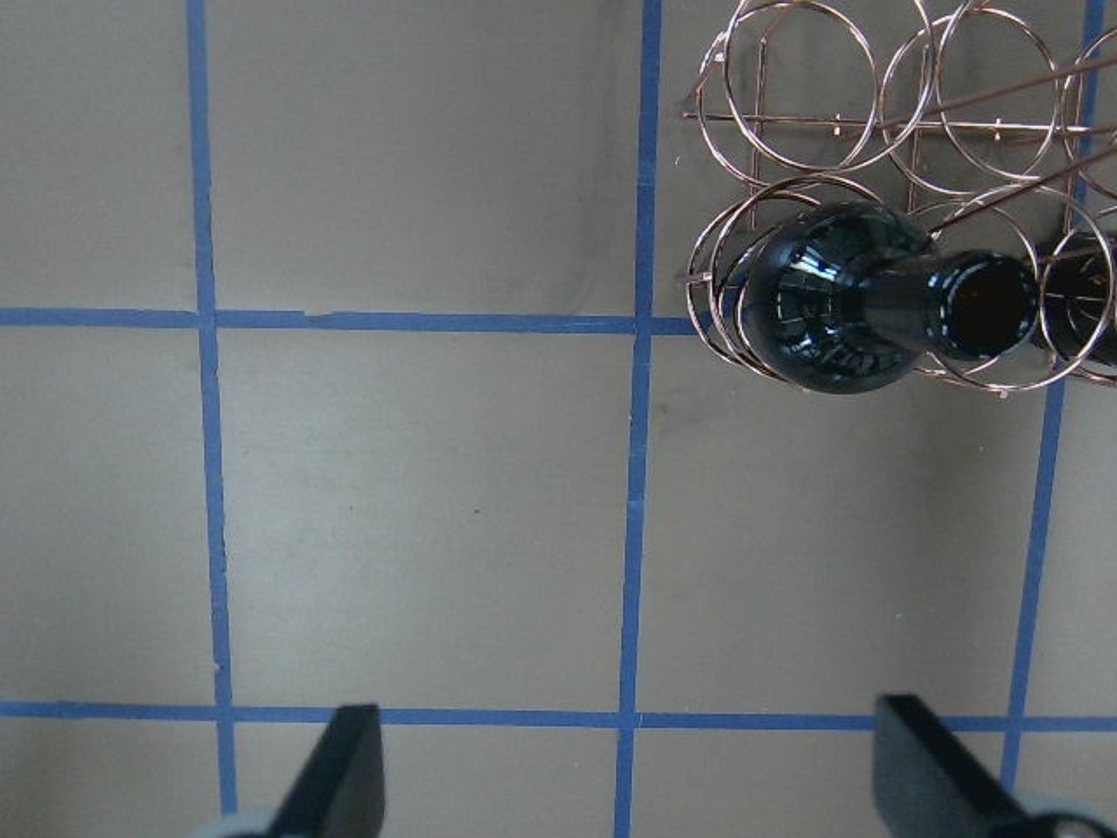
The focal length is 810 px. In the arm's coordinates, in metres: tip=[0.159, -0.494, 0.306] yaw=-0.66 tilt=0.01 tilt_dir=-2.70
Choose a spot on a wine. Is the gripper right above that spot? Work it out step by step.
Wine: at (850, 292)
Where the gripper would land: (588, 464)
Offset right in the image ≈ 0.082 m
Offset up in the image ≈ 0.087 m
Image right, in the arm's axes = (cos(yaw), sin(yaw)) = (cos(-0.66), sin(-0.66)) = (0.790, -0.613)
Image up, in the arm's axes = (-sin(yaw), cos(yaw)) = (0.613, 0.790)
Move = offset right · image right + offset up · image up = 0.082 · (0.790, -0.613) + 0.087 · (0.613, 0.790) = (0.118, 0.018) m
Target = tip + move = (0.159, -0.494) + (0.118, 0.018) = (0.277, -0.476) m
Length of the move = √(0.118² + 0.018²) = 0.119 m
Lined up (within 0.02 m)? 0.119 ≥ 0.02, so no
